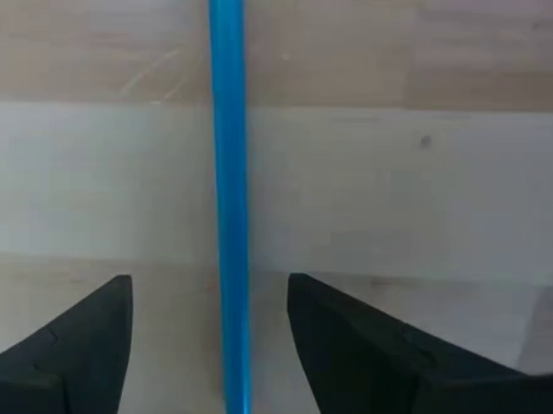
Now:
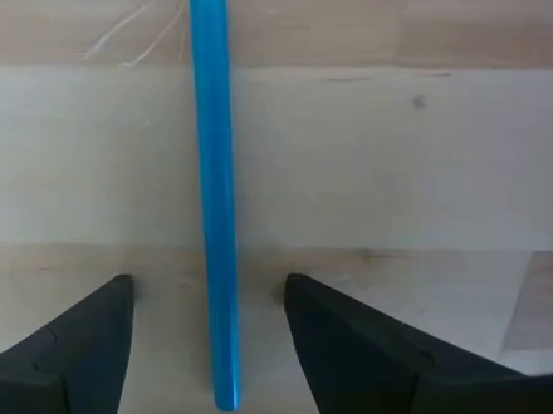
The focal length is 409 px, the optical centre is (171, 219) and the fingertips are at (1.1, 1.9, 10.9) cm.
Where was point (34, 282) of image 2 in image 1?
[63, 292]
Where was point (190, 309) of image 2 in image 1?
[206, 323]
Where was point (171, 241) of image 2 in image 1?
[189, 259]
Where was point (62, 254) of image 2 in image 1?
[91, 267]
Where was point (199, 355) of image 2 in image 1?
[212, 368]
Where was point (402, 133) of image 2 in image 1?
[411, 169]
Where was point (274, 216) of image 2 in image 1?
[286, 241]
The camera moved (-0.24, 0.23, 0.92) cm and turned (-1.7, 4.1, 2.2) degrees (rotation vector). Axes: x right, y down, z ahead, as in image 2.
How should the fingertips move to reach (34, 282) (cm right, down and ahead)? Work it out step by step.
Match in image 1: (63, 292)
Lens distortion: small
With the camera's turn undone = (63, 292) rotated by (1.7, -4.1, -2.2) degrees = (34, 286)
Disparity in y = 286 - 282 = 4 px, too small to triangulate
Estimated depth ≈ 10.4 cm
Right of the camera = (x - centre x) * depth / focal length = (34 - 171) * 10.4 / 409 = -3.5 cm
Down from the camera = (y - centre y) * depth / focal length = (282 - 219) * 10.4 / 409 = 1.6 cm
Offset = (right, down, depth) - fingertips = (-3.5, 1.6, 10.4) - (1.1, 1.9, 10.9) = (-4.6, -0.3, -0.5) cm
If I closed now, would that point be between the fingertips? maybe
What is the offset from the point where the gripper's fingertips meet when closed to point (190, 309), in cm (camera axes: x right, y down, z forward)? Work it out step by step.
Match in image 1: (206, 323)
Lens distortion: small
With the camera's turn undone = (206, 323) rotated by (1.7, -4.1, -2.2) degrees = (180, 309)
Disparity in x = 180 - 190 = -10 px
Pixels from centre = 180 - 171 = 9 px
Depth = (focal length * move right - pixels from centre * move ahead) / disparity = (409 * (-0.24) - 9 * 0.92) / (-10) = (-98.16 - 8.28) / (-10) = -106.44 / (-10) = 10.6 cm
Right of the camera = (x - centre x) * depth / focal length = (190 - 171) * 10.6 / 409 = 0.5 cm
Down from the camera = (y - centre y) * depth / focal length = (309 - 219) * 10.6 / 409 = 2.3 cm
Offset = (right, down, depth) - fingertips = (0.5, 2.3, 10.6) - (1.1, 1.9, 10.9) = (-0.6, 0.4, -0.3) cm
If I closed now, would that point be between the fingertips? yes
